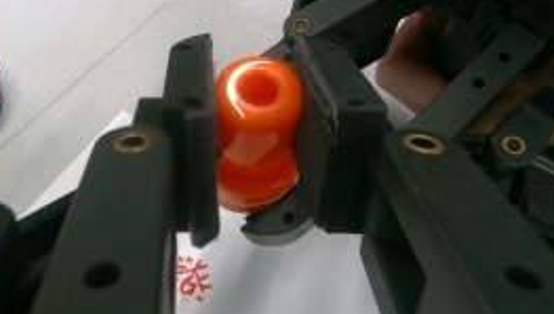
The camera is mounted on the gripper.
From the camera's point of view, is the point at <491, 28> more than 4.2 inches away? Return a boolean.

true

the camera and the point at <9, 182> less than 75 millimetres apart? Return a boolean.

false

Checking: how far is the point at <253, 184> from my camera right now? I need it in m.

Roughly 0.099 metres.

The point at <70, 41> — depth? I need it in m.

The camera is 0.213 metres from the point at <70, 41>.

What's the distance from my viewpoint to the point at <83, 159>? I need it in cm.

Close to 17.7 centimetres.

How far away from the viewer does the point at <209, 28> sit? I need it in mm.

I'd estimate 251 millimetres.

